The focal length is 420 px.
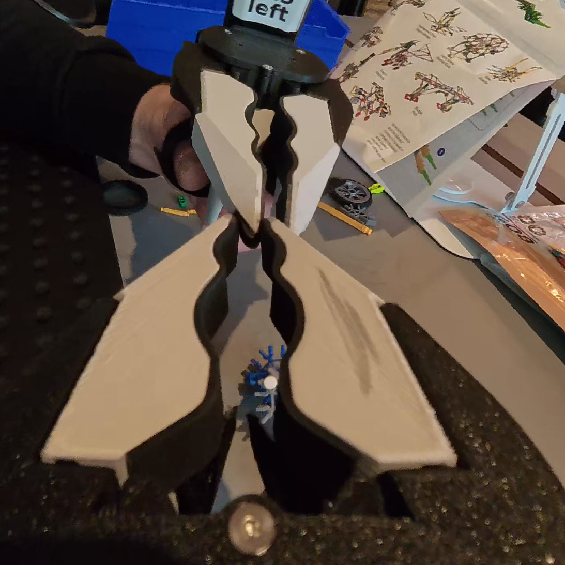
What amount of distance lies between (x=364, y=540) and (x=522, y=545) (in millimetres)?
22

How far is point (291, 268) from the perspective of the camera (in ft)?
0.350

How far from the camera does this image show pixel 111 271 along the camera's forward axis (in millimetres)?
282

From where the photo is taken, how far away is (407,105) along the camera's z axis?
0.328 metres

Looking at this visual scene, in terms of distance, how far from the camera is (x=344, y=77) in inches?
14.74

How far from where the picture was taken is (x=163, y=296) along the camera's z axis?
0.094 meters

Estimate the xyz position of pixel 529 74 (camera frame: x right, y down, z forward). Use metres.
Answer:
(0.174, -0.149, 0.302)

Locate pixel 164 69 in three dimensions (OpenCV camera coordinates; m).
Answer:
(-0.149, -0.268, 0.499)

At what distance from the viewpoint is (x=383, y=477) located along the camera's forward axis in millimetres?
65

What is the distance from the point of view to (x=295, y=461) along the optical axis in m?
0.080

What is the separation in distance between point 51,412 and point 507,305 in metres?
0.380

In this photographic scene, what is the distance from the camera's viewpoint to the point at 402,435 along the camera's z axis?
0.229 ft

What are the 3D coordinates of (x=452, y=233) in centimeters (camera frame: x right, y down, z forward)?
(16.7, -5.1, 42.5)

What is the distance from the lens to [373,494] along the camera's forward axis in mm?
61
